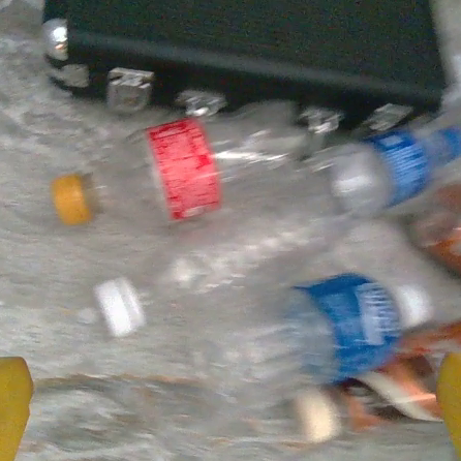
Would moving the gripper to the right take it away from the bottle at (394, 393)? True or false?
false
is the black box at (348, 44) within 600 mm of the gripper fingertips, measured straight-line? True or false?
true
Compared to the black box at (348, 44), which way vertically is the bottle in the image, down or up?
down
